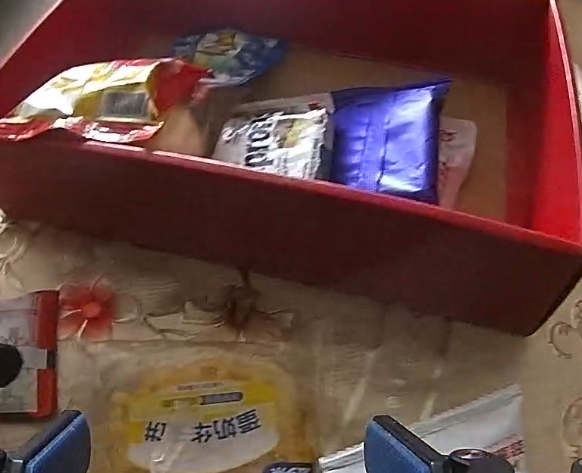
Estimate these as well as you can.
What distance is the point at (x=470, y=241) from the camera at?
Options: 40.2 cm | 19.4 cm | 83.5 cm | 9.3 cm
19.4 cm

Compared with the point at (x=54, y=336), is the point at (x=315, y=465) closer to the camera?
Options: Yes | No
Yes

Looking at this photo, what's the depth of the point at (x=347, y=139)?
Options: 12.9 cm | 27.3 cm
27.3 cm

the depth at the point at (x=96, y=148)?
Options: 21.1 cm | 10.3 cm | 5.1 cm
21.1 cm

